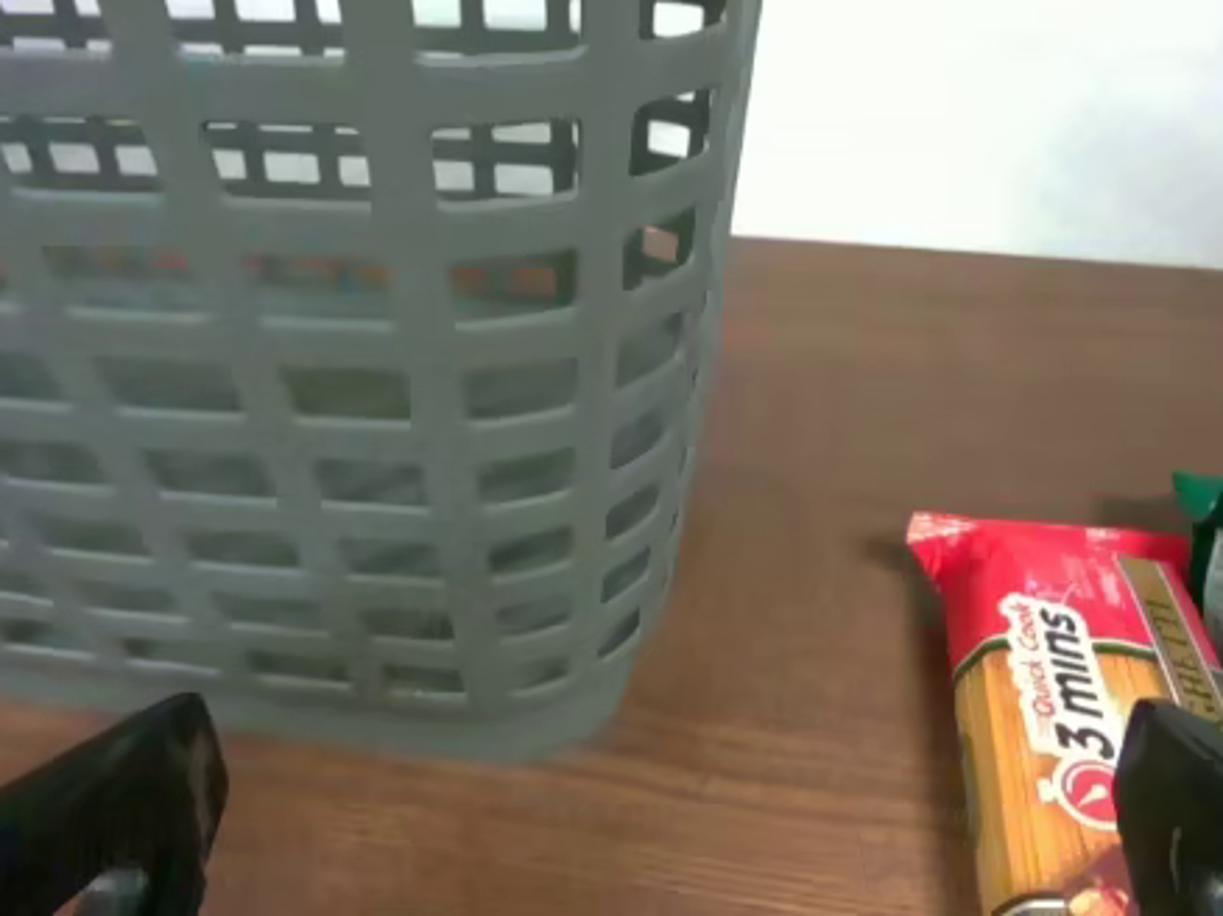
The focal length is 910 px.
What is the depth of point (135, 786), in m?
0.080
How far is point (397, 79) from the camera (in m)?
0.128
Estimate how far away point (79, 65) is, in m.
0.129
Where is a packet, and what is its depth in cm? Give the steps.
Location: (1073, 621)
Edge pixels: (959, 726), (1222, 674)
Span in pixels = √((1222 - 959)² + (726 - 674)²) = 268 px
Physical span ≈ 7.9 cm
Distance from the camera = focal length × physical span / span in pixels = 910 × 7.9 / 268 = 26.8 cm
